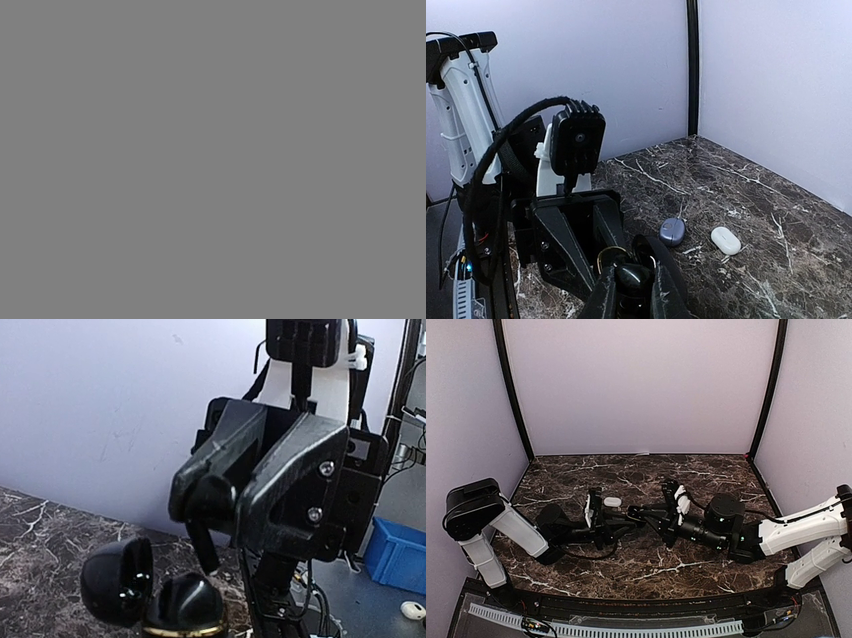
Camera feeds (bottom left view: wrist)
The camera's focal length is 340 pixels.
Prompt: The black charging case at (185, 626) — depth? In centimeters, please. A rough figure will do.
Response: 7 centimeters

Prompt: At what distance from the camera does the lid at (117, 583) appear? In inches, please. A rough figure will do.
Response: 3 inches

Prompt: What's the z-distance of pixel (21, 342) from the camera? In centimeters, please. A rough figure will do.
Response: 65 centimeters

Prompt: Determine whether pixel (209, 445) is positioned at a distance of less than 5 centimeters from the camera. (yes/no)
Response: no

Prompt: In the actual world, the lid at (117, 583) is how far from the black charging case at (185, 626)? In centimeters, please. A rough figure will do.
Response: 2 centimeters

